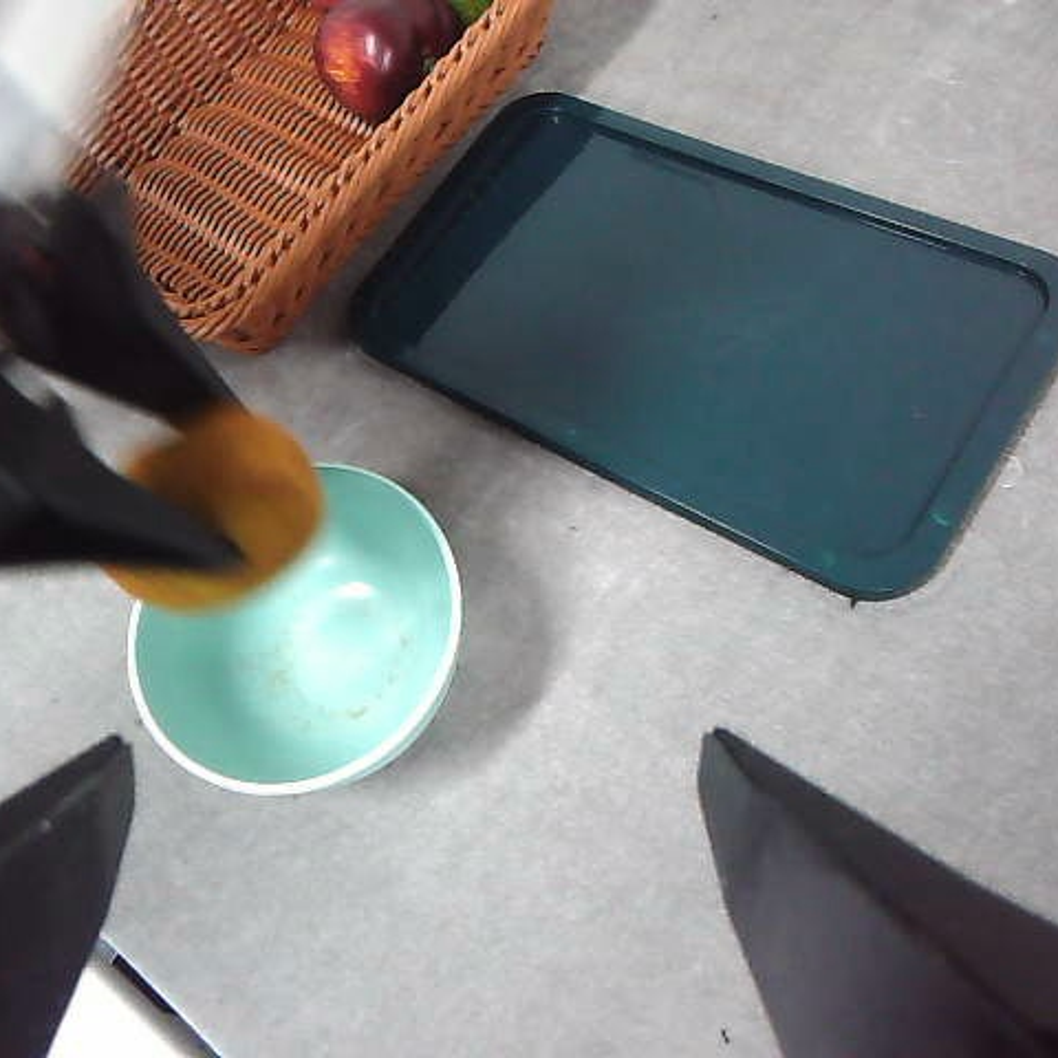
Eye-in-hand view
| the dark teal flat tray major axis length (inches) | 10.7 |
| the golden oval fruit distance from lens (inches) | 10.6 |
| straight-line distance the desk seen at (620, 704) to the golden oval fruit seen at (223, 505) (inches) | 6.7 |
